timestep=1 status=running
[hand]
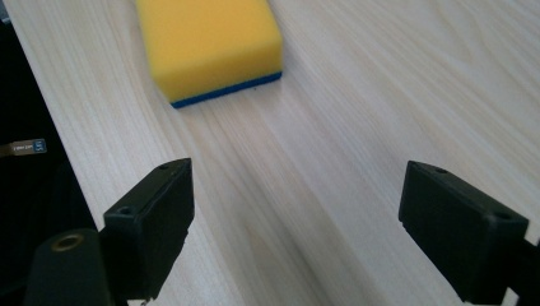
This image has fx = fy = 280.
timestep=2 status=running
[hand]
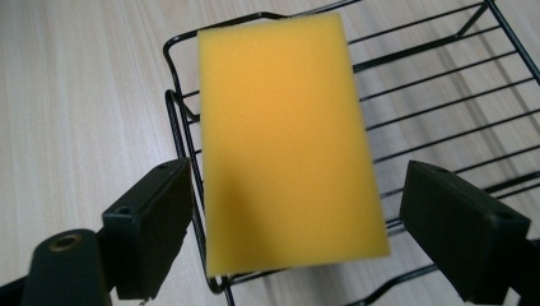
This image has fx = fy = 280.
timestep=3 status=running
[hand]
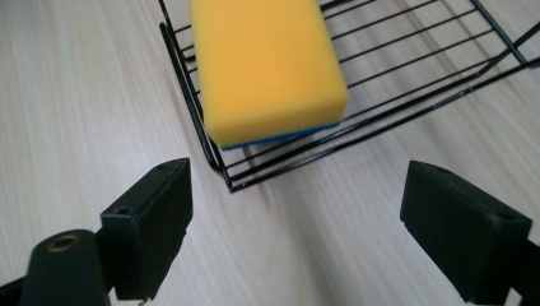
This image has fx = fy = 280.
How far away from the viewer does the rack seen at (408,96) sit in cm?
20.1
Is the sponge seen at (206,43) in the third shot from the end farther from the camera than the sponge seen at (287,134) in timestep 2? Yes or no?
yes
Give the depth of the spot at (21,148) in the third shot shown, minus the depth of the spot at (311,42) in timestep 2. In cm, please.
8.3
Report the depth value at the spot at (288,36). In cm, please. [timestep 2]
12.8
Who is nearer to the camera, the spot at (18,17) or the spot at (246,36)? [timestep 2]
spot at (246,36)
